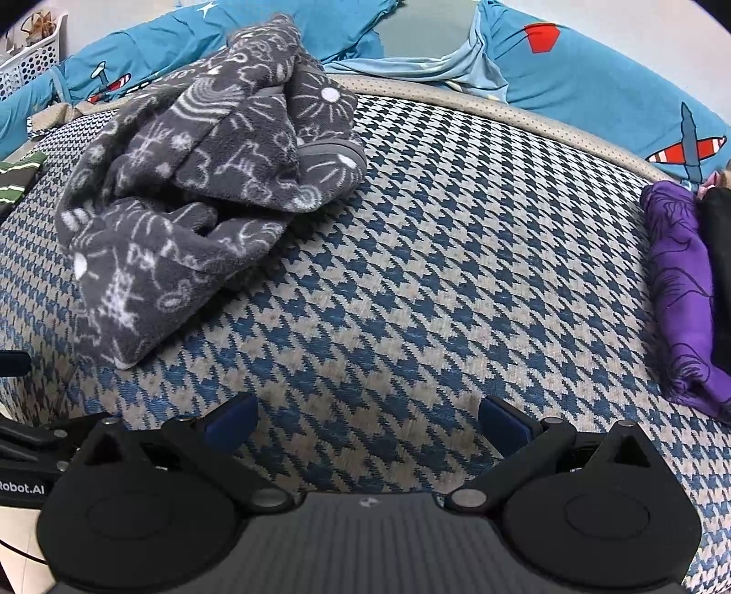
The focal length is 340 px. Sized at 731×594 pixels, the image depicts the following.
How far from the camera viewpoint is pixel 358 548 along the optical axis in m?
0.046

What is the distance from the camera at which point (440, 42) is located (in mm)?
621

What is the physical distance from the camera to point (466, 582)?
0.122ft

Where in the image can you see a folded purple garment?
[680,292]

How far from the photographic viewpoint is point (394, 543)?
4.7cm

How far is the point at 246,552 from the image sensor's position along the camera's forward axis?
0.042 m

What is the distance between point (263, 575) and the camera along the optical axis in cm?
3.8

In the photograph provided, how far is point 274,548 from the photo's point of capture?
0.144 ft

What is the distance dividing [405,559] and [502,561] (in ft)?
0.051

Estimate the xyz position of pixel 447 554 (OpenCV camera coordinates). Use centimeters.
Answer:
(1.2, 3.7, 4.4)

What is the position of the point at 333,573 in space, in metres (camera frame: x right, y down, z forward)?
(-0.005, 0.037, 0.040)

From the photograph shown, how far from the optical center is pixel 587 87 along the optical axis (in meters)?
0.513
